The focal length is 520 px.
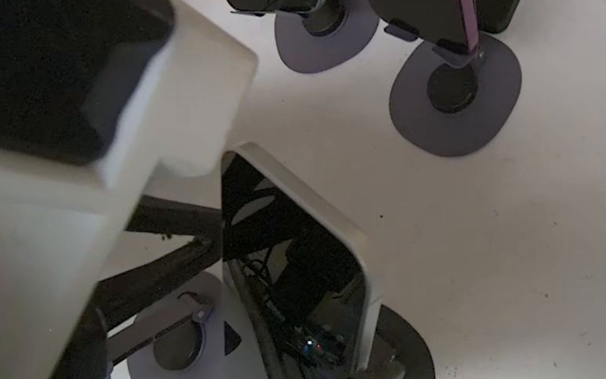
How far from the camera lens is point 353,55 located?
37.4 cm

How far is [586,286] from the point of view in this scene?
24.7 centimetres

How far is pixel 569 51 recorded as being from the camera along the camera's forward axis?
0.293 metres

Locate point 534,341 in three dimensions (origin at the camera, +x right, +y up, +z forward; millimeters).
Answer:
(122, -75, 253)

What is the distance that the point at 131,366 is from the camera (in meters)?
0.380

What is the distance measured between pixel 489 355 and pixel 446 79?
161 mm

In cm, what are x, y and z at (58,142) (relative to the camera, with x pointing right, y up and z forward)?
(-3.8, 0.7, 10.1)

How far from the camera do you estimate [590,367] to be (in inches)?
9.24

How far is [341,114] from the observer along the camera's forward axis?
0.363 metres

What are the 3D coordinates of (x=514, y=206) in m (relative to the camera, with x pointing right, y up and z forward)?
(0.122, -0.009, 0.281)

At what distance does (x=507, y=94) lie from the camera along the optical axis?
0.996 ft

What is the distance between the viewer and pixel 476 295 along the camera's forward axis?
10.89 inches

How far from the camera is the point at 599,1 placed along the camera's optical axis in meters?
0.293

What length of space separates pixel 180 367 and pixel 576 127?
28.2 centimetres
